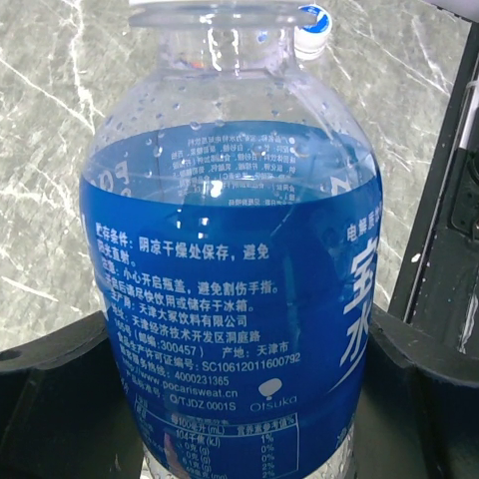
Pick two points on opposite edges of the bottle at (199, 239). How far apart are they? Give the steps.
True span ≈ 5.2 cm
Endpoints: (87, 239), (377, 239)
Span in pixels = 377 - 87 = 290 px
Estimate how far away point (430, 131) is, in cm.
52.0
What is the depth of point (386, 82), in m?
0.53
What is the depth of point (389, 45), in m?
0.55
